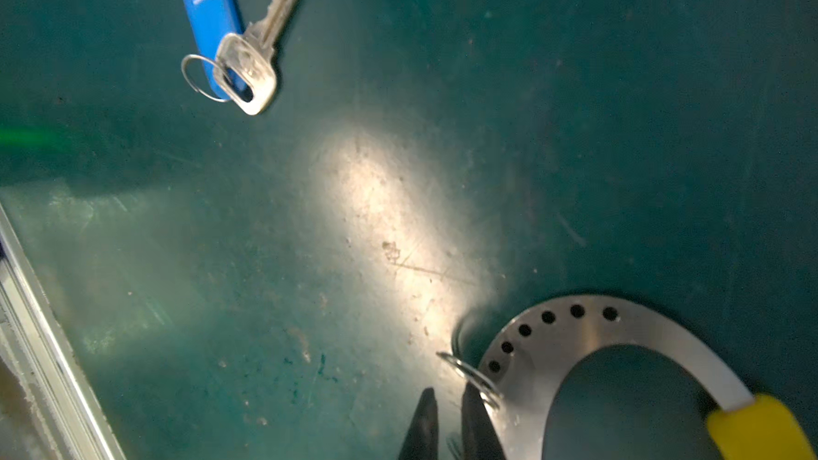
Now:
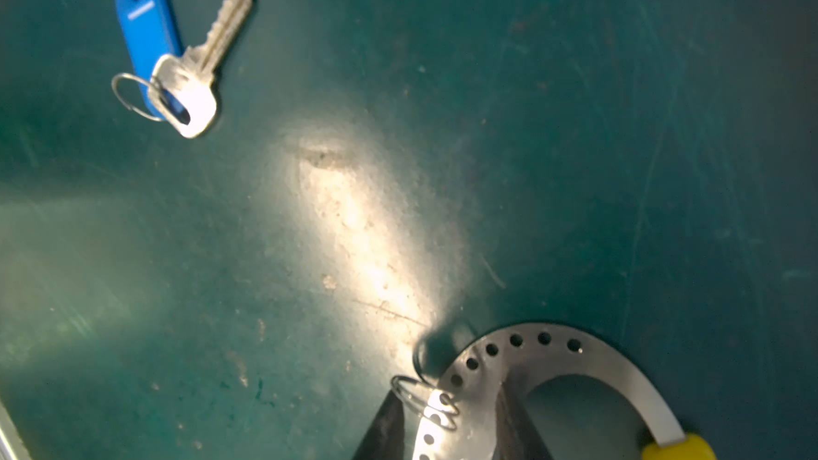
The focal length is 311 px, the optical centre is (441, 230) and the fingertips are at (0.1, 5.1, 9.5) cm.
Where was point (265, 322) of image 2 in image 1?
[327, 296]
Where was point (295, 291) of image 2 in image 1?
[356, 263]
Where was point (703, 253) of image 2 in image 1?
out of view
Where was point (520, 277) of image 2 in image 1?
[603, 232]
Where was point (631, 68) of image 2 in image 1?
out of view
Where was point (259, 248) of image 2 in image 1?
[320, 221]
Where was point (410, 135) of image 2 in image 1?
[476, 88]
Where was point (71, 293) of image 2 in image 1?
[146, 277]
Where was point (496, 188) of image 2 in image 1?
[574, 136]
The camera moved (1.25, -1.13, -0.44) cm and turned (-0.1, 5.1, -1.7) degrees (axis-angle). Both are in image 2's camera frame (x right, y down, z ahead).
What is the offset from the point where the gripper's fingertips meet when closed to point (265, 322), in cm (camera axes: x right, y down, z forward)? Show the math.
Match in image 1: (327, 296)
Lens distortion: small
Corrected for the turn = (327, 296) rotated by (0.1, -5.1, 1.7) degrees = (292, 294)
Parallax in y = 294 − 322 = -28 px
Pixels from centre = 294 − 230 = 64 px
Depth = (focal length × move down − pixels from centre × move ahead) ÷ parallax = (311 × (-1.13) − 64 × (-0.44)) ÷ (-28) = (-351.43 − (-28.16)) ÷ (-28) = -323.27 ÷ (-28) = 11.5 cm
Right of the camera ≈ -6.5 cm
Down from the camera ≈ 3.2 cm
From the fingertips = (right, down, depth) − fingertips = (-6.5, 3.2, 11.5) − (0.1, 5.1, 9.5) = (-6.6, -1.9, 2.0) cm
Would the fingertips close on that exact spot? no
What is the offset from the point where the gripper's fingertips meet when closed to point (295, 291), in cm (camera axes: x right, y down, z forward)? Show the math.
Match in image 1: (356, 263)
Lens distortion: small
Corrected for the turn = (356, 263) rotated by (0.1, -5.1, 1.7) degrees = (324, 260)
Parallax in y = 260 − 291 = -31 px
Pixels from centre = 260 − 230 = 30 px
Depth = (focal length × move down − pixels from centre × move ahead) ÷ parallax = (311 × (-1.13) − 30 × (-0.44)) ÷ (-31) = (-351.43 − (-13.2)) ÷ (-31) = -338.23 ÷ (-31) = 10.9 cm
Right of the camera = (x − centre x) × depth ÷ focal length = (295 − 441) × 10.9 ÷ 311 = -5.1 cm
Down from the camera = (y − centre y) × depth ÷ focal length = (291 − 230) × 10.9 ÷ 311 = 2.1 cm
From the fingertips = (right, down, depth) − fingertips = (-5.1, 2.1, 10.9) − (0.1, 5.1, 9.5) = (-5.2, -3.0, 1.4) cm
Would the fingertips close on that exact spot? no
